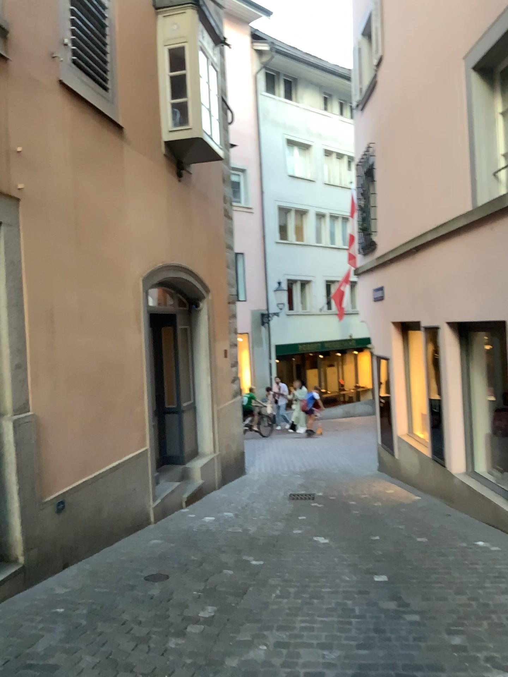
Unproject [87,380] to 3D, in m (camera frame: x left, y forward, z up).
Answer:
(1.45, 4.98, -0.44)

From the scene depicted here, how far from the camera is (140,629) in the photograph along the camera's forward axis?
3.28 meters

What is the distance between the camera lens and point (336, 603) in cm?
365

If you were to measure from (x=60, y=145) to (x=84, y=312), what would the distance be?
55.5 inches

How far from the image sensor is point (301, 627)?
329 cm

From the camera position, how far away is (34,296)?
14.1 ft

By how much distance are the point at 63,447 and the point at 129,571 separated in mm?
1101

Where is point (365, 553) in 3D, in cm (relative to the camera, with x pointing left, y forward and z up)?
(-94, 474, -185)

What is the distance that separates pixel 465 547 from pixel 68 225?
433 centimetres

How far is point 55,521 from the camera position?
4379 mm

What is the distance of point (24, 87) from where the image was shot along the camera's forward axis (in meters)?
4.22

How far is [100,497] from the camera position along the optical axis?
16.3ft

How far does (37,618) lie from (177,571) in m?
1.16

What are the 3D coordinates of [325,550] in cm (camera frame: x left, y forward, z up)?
(-62, 484, -187)

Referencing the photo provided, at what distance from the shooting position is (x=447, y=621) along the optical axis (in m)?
3.29

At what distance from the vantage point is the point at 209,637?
3.18 m
